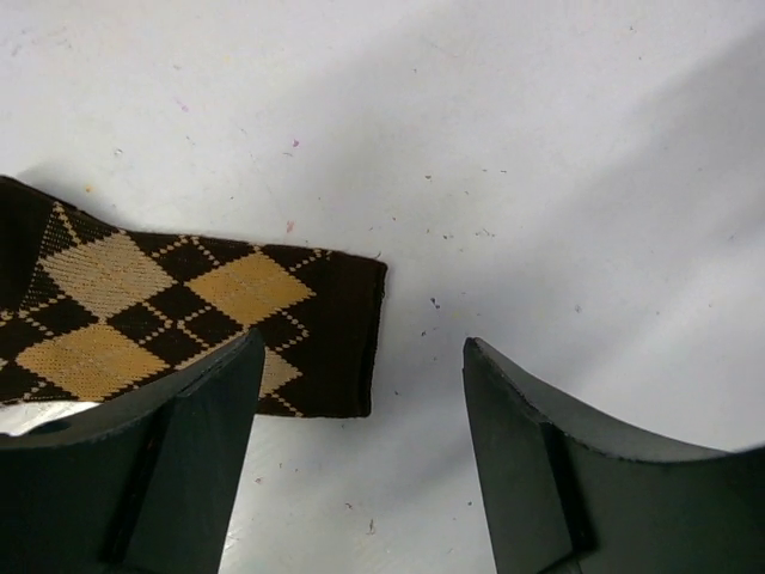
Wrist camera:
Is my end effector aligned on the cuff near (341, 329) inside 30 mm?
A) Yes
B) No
B
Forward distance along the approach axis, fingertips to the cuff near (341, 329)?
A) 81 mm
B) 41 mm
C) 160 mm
B
